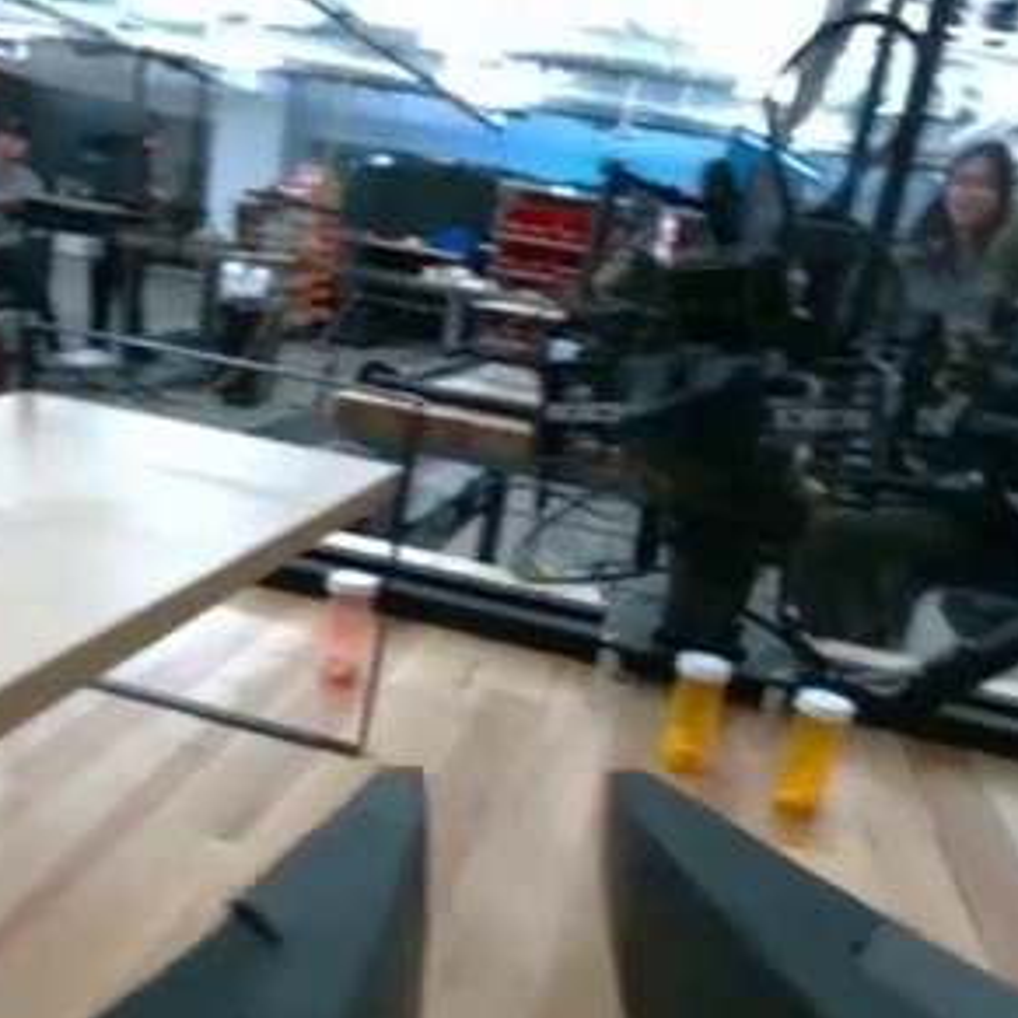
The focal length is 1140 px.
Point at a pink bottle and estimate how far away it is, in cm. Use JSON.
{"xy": [348, 617], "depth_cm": 65.5}
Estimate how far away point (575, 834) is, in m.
0.532
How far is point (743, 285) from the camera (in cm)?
56.4
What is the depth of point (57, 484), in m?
0.403
